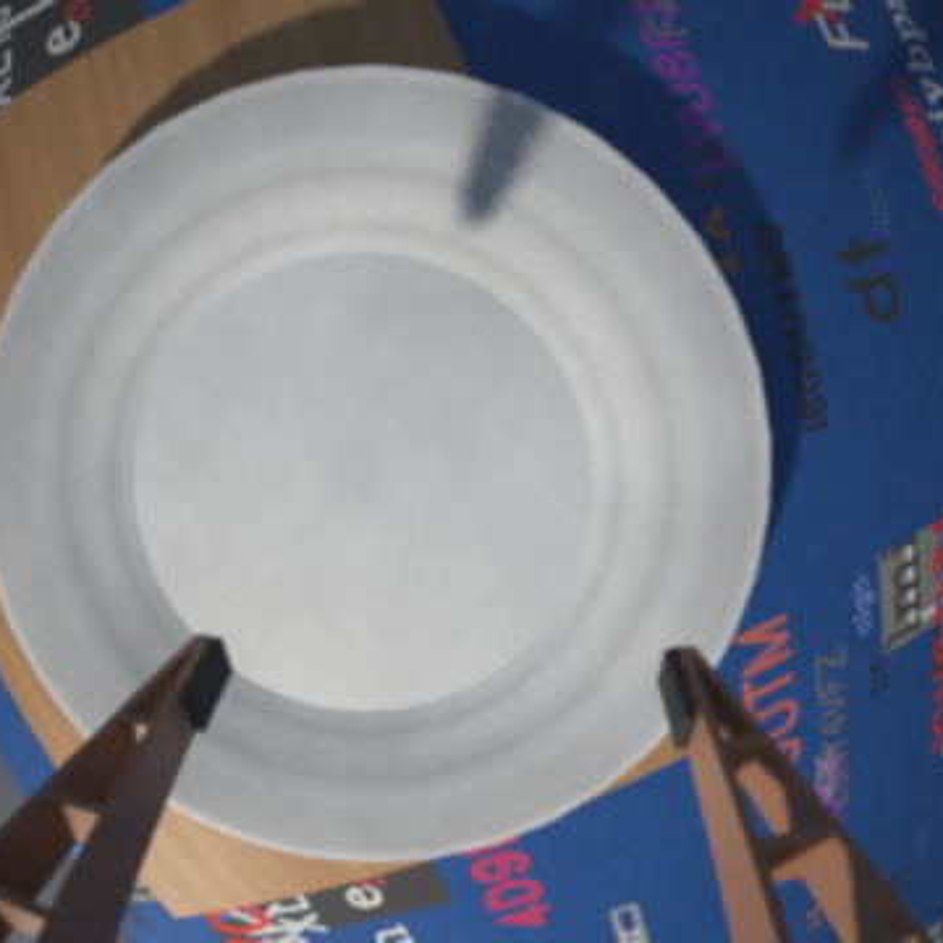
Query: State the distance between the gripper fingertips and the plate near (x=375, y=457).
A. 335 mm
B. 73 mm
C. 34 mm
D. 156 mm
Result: B. 73 mm
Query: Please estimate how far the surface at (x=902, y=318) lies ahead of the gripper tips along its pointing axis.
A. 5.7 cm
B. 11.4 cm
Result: B. 11.4 cm
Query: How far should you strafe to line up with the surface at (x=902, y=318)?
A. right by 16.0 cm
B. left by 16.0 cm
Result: A. right by 16.0 cm
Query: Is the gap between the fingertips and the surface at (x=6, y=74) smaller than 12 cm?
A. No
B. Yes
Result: A. No
